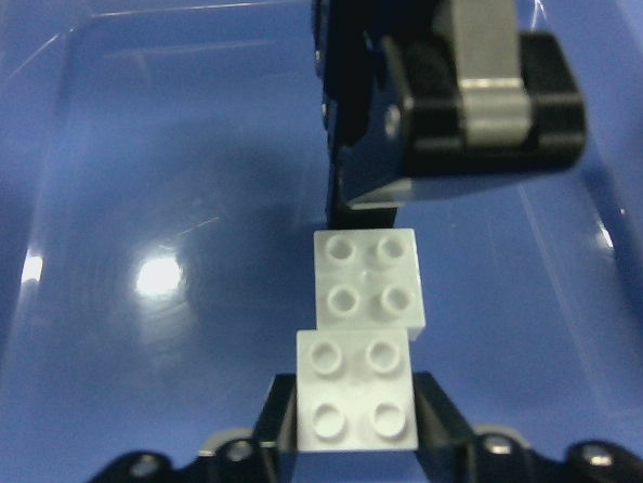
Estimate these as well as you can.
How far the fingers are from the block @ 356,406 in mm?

27 mm

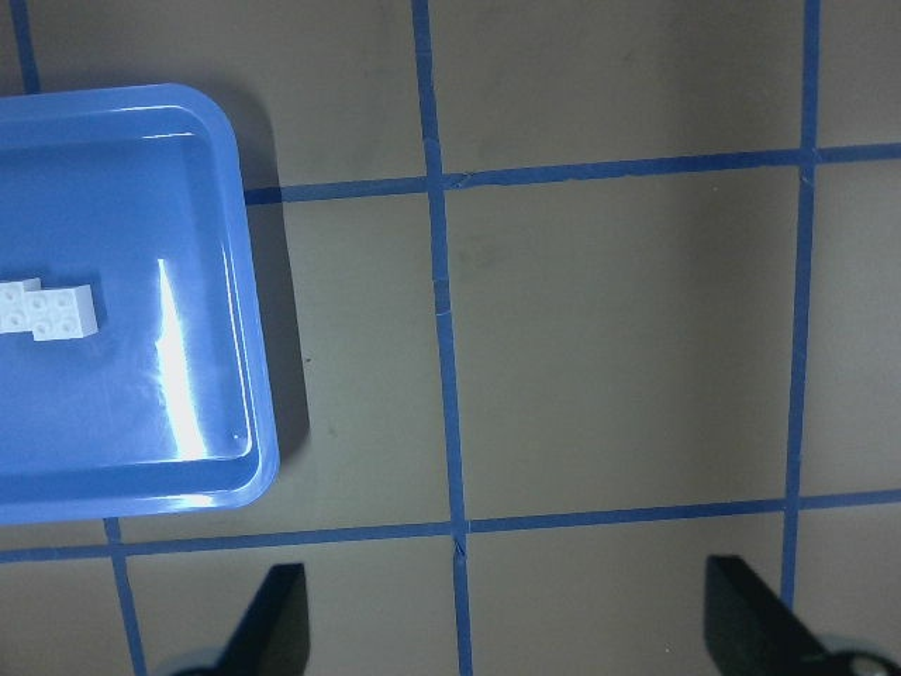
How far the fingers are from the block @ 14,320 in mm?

390 mm

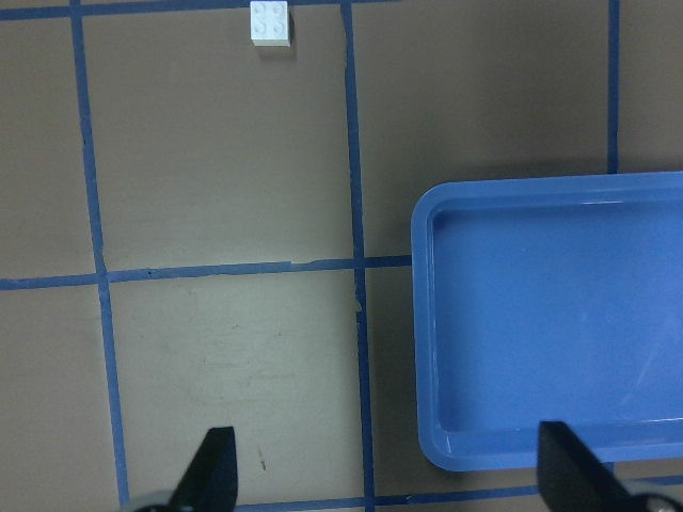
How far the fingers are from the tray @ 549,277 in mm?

361 mm

